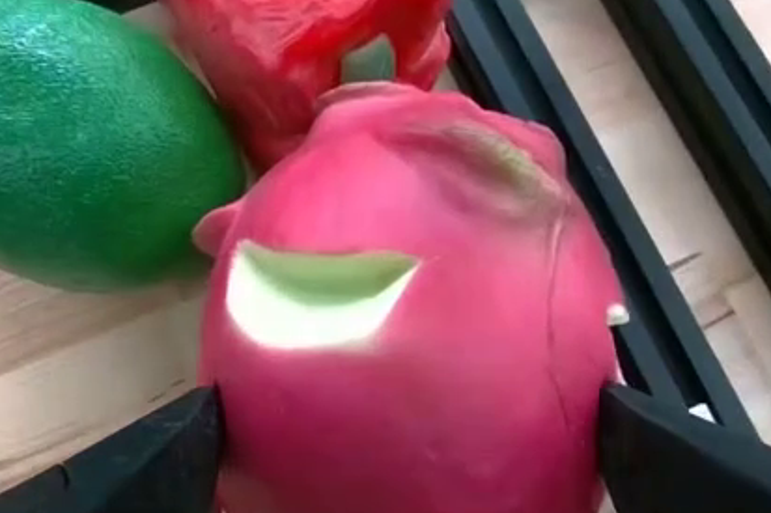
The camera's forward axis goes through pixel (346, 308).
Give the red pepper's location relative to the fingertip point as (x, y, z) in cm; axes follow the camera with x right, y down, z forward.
(-2.1, -7.4, 1.6)
